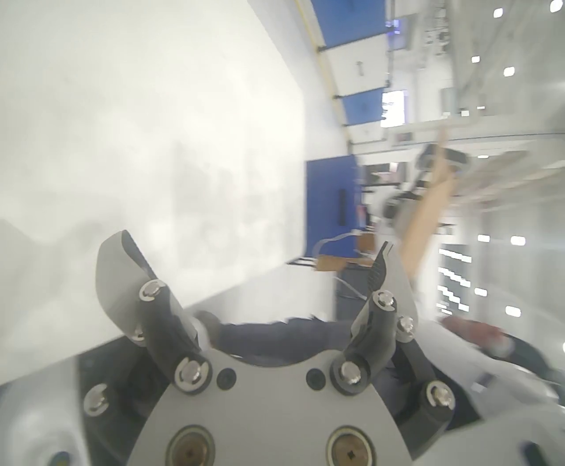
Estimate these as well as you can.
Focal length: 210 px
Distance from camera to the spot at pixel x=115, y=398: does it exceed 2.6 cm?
Yep
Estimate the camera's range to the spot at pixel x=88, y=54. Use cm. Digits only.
17.8
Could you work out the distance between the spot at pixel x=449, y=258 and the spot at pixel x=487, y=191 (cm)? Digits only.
207.7
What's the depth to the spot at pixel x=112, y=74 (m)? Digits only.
0.201
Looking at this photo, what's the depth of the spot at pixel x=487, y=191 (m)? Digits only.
5.402
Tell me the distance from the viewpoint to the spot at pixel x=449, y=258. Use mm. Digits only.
5678
